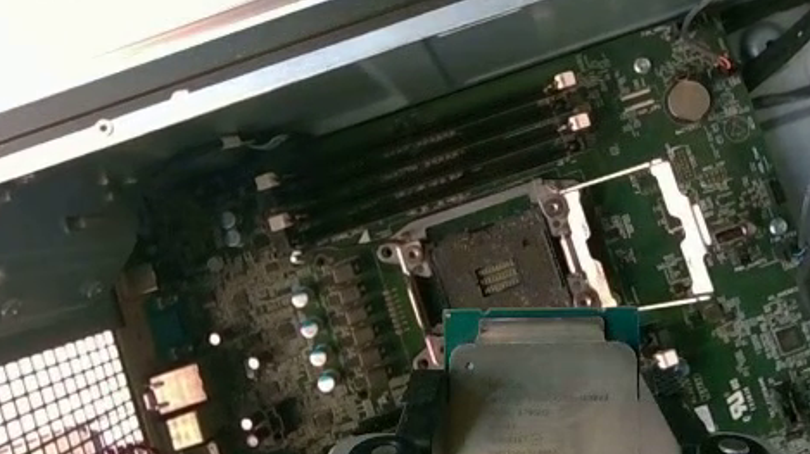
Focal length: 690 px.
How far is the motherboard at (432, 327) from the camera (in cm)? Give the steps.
Physical size: about 28.3 cm
Endpoints: (206, 387), (792, 234)
Size in pixels = sqrt((792 - 206)^2 + (387 - 234)^2) = 606 px
Depth = focal length * physical size / size in pixels = 690 * 28.3 / 606 = 32.2 cm
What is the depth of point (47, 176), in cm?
23.4
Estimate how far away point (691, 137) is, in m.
0.331
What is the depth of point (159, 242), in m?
0.332
